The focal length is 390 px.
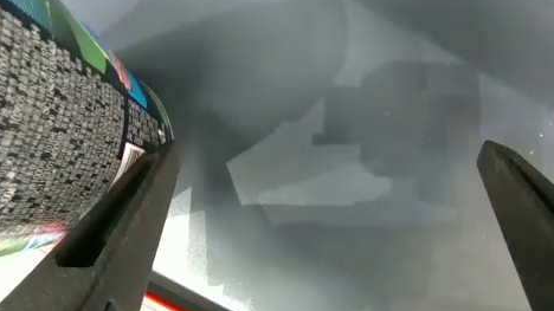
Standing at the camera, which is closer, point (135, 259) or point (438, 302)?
point (135, 259)

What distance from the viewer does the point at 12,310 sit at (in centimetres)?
6.9

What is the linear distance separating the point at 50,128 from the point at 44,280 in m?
0.033

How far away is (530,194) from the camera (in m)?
0.094

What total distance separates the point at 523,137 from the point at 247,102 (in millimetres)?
118

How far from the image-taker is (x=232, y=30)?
16.3 centimetres

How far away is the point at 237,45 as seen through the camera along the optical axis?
162 mm

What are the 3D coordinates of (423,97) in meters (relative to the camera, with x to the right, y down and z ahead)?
(0.062, -0.025, 0.163)

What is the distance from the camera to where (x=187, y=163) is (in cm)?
15.3

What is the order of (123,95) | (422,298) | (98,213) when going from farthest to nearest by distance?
(422,298) > (123,95) > (98,213)

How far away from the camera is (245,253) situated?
0.149m

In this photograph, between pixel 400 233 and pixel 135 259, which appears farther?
pixel 400 233

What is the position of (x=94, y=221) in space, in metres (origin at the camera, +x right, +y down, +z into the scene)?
(-0.041, 0.015, 0.089)

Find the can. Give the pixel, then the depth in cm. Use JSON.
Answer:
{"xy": [15, 109], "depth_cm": 7.7}

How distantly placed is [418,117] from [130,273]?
12.4 centimetres

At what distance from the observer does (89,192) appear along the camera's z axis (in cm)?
11.2

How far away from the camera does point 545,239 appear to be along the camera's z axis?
86 mm

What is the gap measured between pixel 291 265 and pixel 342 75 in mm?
80
